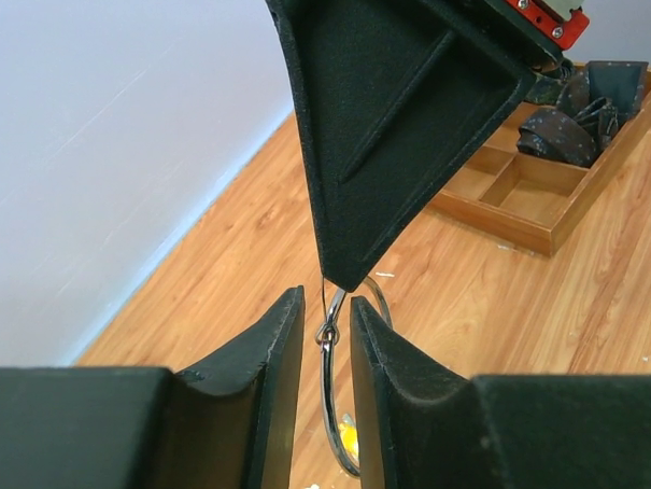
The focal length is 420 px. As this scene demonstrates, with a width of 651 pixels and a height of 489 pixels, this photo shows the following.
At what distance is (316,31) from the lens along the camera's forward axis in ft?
0.367

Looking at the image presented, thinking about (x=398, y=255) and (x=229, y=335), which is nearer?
(x=398, y=255)

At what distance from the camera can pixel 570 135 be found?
44.9cm

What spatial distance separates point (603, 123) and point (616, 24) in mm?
217

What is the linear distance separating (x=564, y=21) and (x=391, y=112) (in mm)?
44

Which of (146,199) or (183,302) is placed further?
(146,199)

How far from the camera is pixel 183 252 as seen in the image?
0.748m

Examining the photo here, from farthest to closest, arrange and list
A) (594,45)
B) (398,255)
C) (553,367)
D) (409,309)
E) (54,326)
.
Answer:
1. (54,326)
2. (594,45)
3. (398,255)
4. (409,309)
5. (553,367)

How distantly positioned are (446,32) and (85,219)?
0.707 m

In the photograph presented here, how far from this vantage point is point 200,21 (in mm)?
725

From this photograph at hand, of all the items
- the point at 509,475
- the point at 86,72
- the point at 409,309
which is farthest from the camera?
the point at 86,72

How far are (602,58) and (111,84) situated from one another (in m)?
0.727

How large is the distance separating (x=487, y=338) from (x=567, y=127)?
0.242 m

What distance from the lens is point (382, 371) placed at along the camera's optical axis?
0.080 m

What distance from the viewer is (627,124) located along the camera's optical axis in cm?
45.8

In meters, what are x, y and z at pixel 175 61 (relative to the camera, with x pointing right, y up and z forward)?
(-0.254, 0.310, 0.713)

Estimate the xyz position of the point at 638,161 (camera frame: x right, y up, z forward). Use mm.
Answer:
(362, 97, 481)

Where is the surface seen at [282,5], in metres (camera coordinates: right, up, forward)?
(-0.011, 0.058, 0.103)

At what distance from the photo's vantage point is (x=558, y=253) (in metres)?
0.455

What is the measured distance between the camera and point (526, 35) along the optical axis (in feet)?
0.304

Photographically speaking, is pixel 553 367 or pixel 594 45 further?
pixel 594 45

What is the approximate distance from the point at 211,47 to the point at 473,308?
629 mm

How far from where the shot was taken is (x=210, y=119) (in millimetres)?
786
